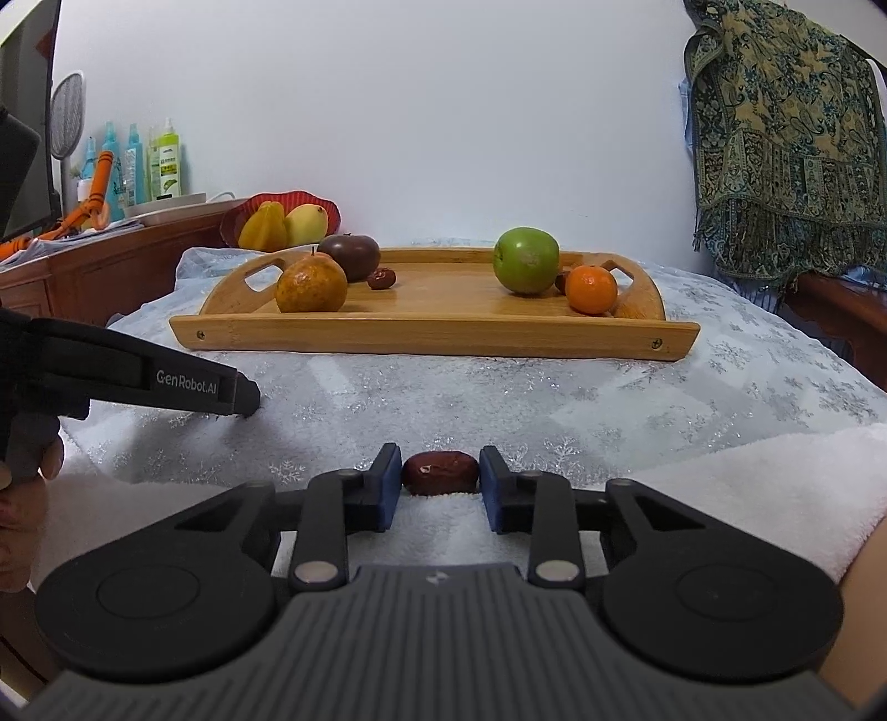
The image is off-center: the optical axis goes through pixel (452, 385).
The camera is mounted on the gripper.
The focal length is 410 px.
Estimate the offset from the camera to the green apple in inches, expressed along x right, y down, z forward.
(2.7, -3.2, 12.8)
